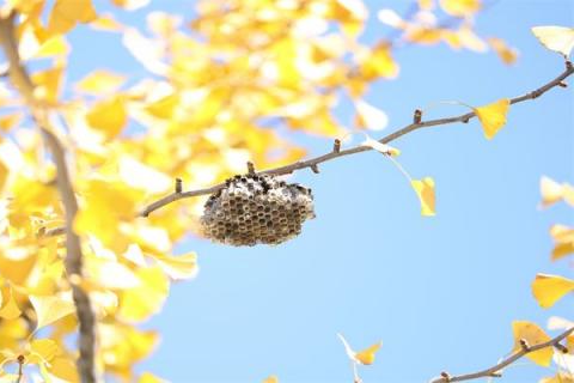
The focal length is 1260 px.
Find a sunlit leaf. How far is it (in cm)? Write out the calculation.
Pixel: (50, 309)
Endpoints: (35, 310), (73, 308)
Apparent size = sqrt((73 - 35)^2 + (310 - 308)^2) = 38 px
True size: about 4.3 cm
Depth = focal length * true size / apparent size = 1260 * 4.3 / 38 = 142.6 cm
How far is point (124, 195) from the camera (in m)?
0.94
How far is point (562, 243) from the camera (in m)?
1.43
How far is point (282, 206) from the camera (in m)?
1.52
